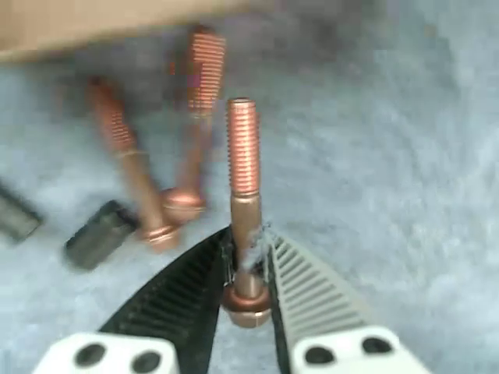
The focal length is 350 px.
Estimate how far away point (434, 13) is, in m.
0.123
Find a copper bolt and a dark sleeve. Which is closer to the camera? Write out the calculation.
Copper bolt: pixel (242, 156), depth: about 10.9 cm
Dark sleeve: pixel (101, 233), depth: about 15.1 cm
Comparison: 10.9 < 15.1
Closer to the camera: copper bolt
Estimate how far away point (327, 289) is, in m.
0.094
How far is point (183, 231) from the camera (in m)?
0.165
